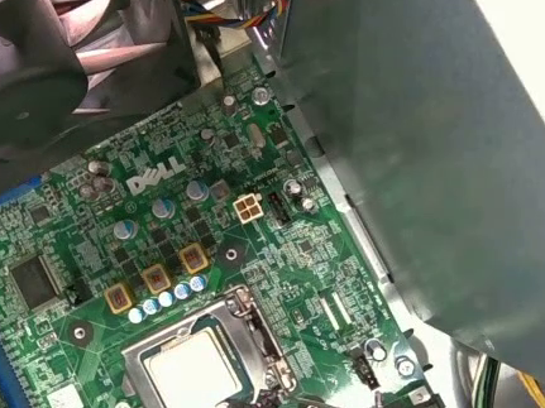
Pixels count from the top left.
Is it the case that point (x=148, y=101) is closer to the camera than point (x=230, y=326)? Yes.
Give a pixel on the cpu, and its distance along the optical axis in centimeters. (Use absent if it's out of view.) (x=191, y=374), 20.8 centimetres
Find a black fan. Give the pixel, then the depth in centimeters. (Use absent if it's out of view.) (x=6, y=44), 10.4 centimetres
